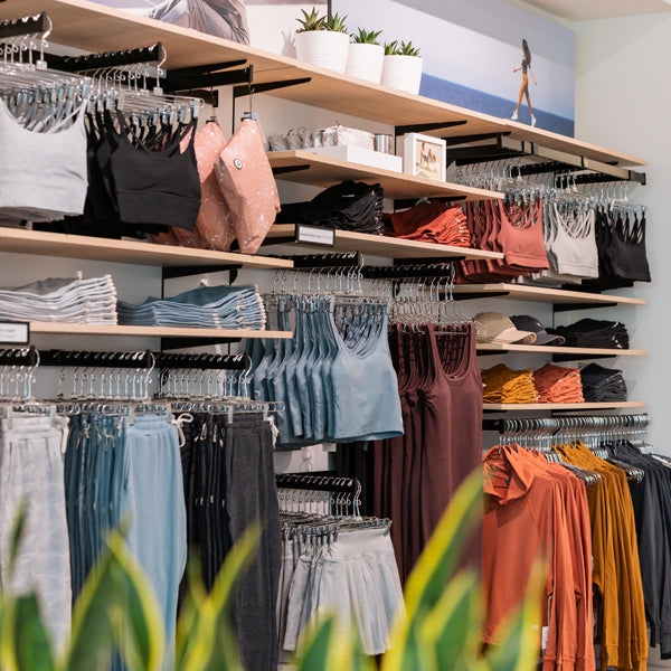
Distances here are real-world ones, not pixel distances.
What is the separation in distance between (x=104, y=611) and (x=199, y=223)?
299 centimetres

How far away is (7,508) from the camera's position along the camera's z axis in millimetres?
2574

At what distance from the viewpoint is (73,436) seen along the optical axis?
9.57ft

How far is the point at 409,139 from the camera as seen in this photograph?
4.30m

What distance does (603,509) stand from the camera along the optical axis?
500cm

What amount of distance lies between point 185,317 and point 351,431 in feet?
2.70

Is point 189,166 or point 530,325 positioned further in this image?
point 530,325

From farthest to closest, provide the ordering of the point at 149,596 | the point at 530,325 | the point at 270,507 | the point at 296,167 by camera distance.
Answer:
1. the point at 530,325
2. the point at 296,167
3. the point at 270,507
4. the point at 149,596

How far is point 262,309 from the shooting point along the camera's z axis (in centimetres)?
353

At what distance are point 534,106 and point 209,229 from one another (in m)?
3.01

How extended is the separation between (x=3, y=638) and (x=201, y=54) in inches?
128

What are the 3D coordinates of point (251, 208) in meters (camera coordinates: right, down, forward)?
(-0.29, -0.43, 3.38)

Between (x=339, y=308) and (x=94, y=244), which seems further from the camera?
(x=339, y=308)

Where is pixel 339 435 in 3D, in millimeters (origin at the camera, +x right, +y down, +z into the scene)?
(15, 372, 3699)

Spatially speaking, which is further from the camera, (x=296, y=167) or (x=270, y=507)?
(x=296, y=167)

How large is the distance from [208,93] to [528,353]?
108 inches

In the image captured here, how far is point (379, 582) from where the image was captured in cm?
367

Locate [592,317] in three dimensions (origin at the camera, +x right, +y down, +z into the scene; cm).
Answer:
(155, -11, 603)

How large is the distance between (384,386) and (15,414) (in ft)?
5.10

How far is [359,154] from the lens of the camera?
3943 mm

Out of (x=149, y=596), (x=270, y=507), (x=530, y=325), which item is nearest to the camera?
(x=149, y=596)

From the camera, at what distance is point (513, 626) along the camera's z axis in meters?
0.52

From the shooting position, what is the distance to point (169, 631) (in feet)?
9.53
